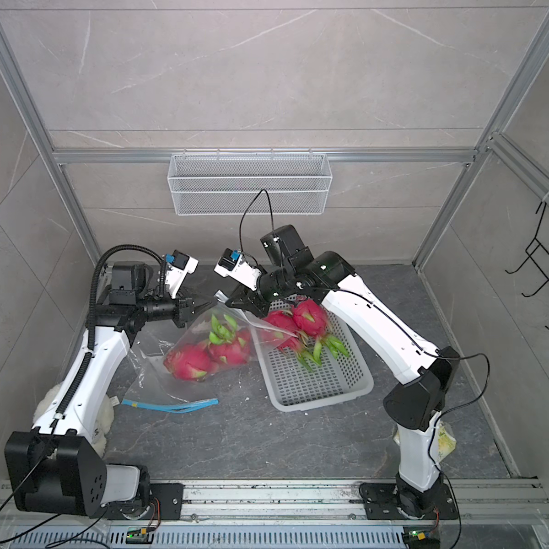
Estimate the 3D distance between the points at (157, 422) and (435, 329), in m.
0.885
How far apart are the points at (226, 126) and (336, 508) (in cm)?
97.0
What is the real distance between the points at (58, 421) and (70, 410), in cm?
1.8
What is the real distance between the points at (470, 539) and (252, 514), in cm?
46.4
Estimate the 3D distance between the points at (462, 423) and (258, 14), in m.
1.085
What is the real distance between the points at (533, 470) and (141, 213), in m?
1.272
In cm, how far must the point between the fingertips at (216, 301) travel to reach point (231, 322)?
9.1
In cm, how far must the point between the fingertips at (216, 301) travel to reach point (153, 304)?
14.6
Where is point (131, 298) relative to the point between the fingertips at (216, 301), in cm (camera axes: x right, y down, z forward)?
-14.6, -0.9, -12.7
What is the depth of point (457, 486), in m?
0.787
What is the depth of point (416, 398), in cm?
48.2
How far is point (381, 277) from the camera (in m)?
1.190
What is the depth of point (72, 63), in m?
0.774
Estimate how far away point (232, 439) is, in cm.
84.1
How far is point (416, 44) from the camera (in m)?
0.749
